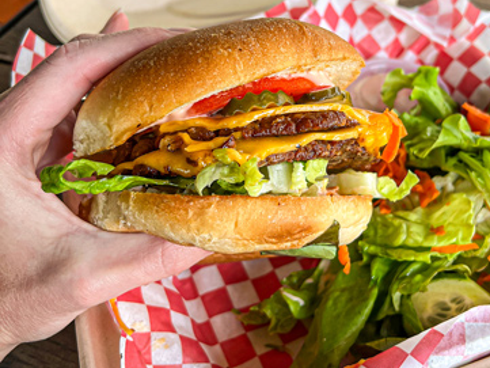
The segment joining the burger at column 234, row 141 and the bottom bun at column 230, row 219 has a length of 0.027 m.
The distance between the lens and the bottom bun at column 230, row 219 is 0.312 m.
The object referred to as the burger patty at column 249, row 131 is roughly 0.093 m long.
